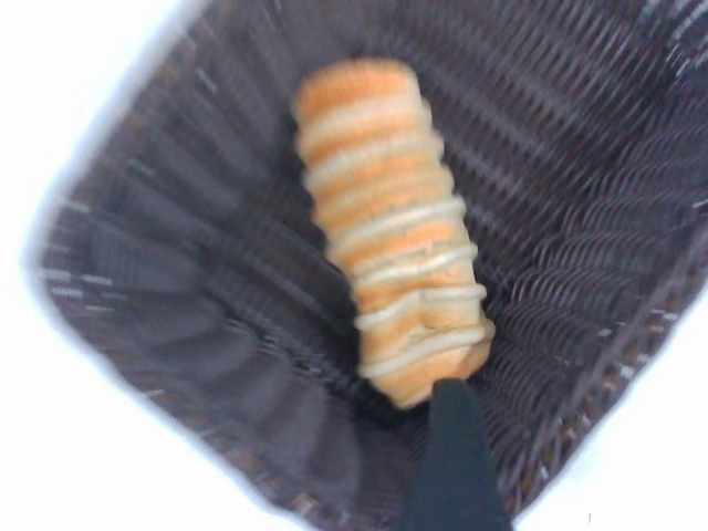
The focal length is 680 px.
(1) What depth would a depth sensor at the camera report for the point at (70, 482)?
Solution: It's 336 mm away.
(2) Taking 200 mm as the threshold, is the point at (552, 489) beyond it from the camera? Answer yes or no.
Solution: yes
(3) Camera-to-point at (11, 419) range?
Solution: Depth: 338 mm.
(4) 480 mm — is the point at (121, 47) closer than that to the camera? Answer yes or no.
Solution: yes
